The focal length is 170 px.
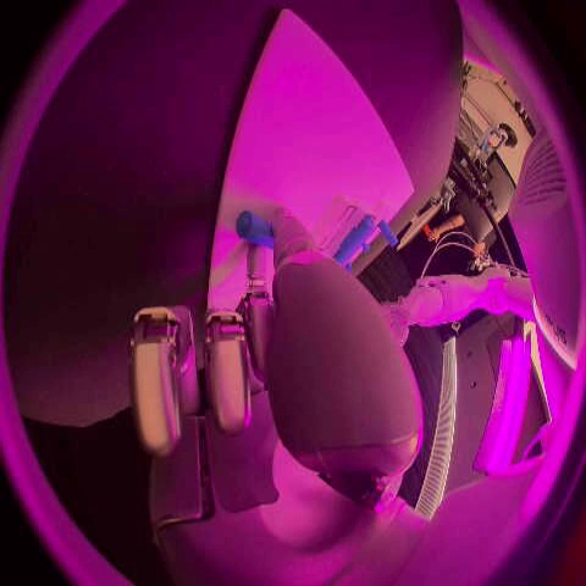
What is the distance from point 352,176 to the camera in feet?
0.434

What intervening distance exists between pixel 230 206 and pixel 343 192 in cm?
11.2

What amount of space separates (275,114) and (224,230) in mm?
64

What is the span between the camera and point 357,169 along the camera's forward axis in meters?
0.128

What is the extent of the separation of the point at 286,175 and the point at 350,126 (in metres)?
0.056

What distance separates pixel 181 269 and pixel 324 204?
129 millimetres

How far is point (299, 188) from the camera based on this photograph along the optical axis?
0.367 ft

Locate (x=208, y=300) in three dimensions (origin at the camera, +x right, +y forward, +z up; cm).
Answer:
(-8.1, 15.2, -0.7)

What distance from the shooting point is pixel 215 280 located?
13.3 cm

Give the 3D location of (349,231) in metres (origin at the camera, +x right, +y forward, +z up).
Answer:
(0.072, 0.182, 0.058)

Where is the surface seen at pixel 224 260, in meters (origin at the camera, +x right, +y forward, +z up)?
(-0.051, 0.122, 0.020)

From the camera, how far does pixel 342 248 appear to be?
19.9cm

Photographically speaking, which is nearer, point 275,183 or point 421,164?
point 275,183

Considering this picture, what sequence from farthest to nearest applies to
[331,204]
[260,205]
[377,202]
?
[377,202]
[331,204]
[260,205]

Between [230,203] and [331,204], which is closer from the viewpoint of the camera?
[230,203]

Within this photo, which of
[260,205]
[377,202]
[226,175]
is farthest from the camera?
[377,202]

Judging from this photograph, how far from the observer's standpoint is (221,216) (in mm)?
91

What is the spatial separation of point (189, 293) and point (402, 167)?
0.932 feet

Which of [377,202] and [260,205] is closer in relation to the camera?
[260,205]

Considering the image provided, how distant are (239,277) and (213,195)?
0.264 ft

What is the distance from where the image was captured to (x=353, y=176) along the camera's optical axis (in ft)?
0.437

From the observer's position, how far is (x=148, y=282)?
0.291ft

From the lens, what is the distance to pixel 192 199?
0.073 metres
